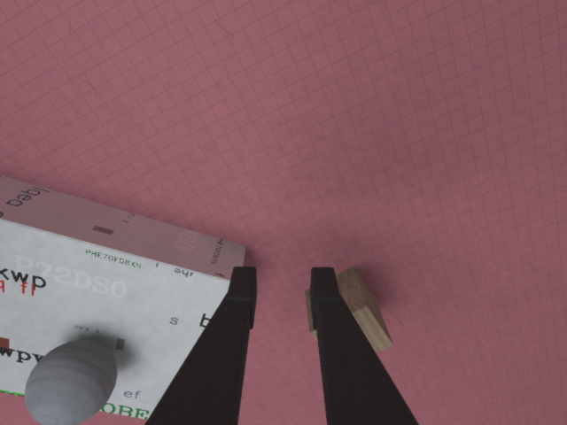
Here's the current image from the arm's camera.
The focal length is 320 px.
Question: which one closer to camera, the spot at (181,205) or the spot at (552,392)? Answer in a sentence.
Answer: The spot at (181,205) is nearer the lens.

Question: Along the viewing direction, how far away is the box at (104,289)? Tell me briefly.
Answer: Looks like 0.177 m.

Question: I'd like the distance from the camera to the ball at (71,383). Tell me briefly.
Answer: Depth: 0.161 m.

